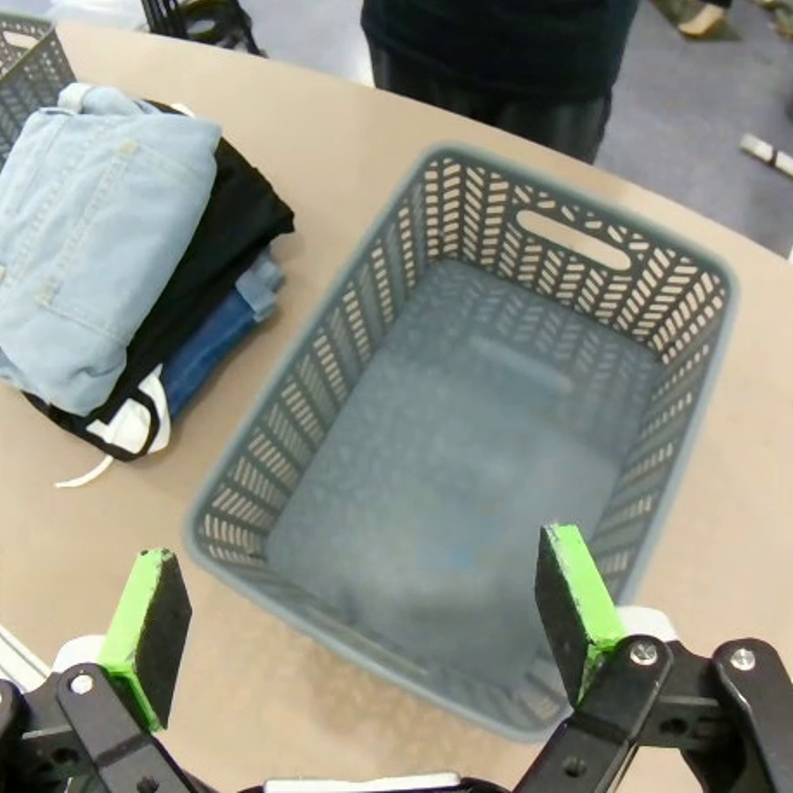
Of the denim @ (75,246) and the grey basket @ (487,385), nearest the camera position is the denim.
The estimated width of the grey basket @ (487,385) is 220 mm.
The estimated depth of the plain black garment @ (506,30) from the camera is 583 mm.
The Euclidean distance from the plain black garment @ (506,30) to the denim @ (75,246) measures 481 mm.
